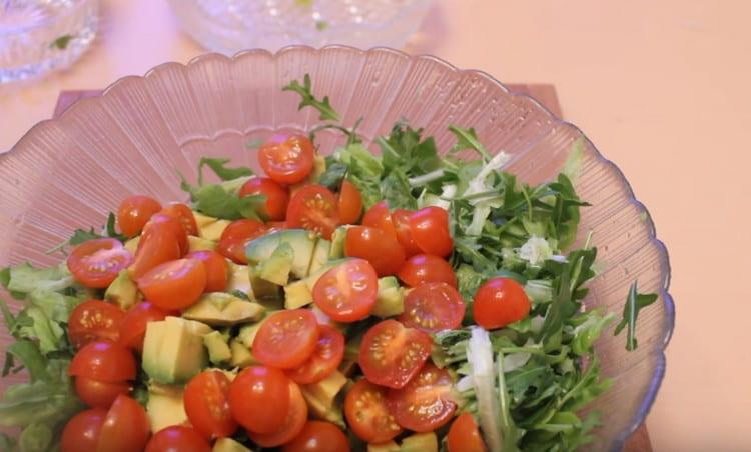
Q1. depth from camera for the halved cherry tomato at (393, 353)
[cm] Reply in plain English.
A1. In camera coordinates, the halved cherry tomato at (393, 353) has a depth of 37.4 cm.

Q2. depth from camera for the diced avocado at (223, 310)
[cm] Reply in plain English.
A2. In camera coordinates, the diced avocado at (223, 310) has a depth of 39.1 cm.

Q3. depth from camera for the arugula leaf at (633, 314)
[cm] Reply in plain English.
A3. In camera coordinates, the arugula leaf at (633, 314) has a depth of 38.4 cm.

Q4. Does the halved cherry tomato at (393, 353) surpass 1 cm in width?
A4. Yep

